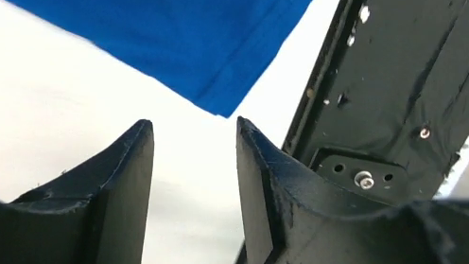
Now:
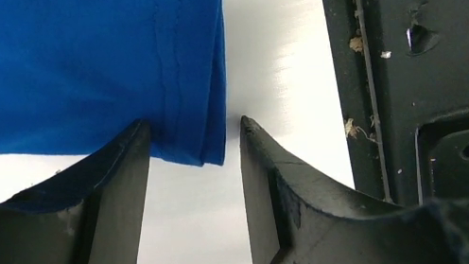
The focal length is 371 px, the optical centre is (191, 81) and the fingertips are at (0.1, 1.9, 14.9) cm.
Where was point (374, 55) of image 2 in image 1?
[319, 100]
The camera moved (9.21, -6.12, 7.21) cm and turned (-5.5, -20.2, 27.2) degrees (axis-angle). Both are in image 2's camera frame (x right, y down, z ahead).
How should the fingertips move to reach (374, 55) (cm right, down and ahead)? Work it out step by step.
Same point in image 1: (319, 100)
Lens distortion: small
Without the rotation = (319, 100) rotated by (5.5, 20.2, -27.2) degrees = (474, -44)
Shift in x = 474 - 374 = 100 px
Pixels from centre = 474 - 191 = 283 px
Depth = (focal length * move right - pixels from centre * move ahead) / shift = (371 * 9.21 - 283 * 7.21) / 100 = (3416.91 - 2040.43) / 100 = 1376.48 / 100 = 13.8 cm
Right of the camera = (x - centre x) * depth / focal length = (374 - 191) * 13.8 / 371 = 6.8 cm
Down from the camera = (y - centre y) * depth / focal length = (55 - 81) * 13.8 / 371 = -1.0 cm
From the fingertips = (right, down, depth) - fingertips = (6.8, -1.0, 13.8) - (0.1, 1.9, 14.9) = (6.7, -2.9, -1.1) cm
Between the fingers? no
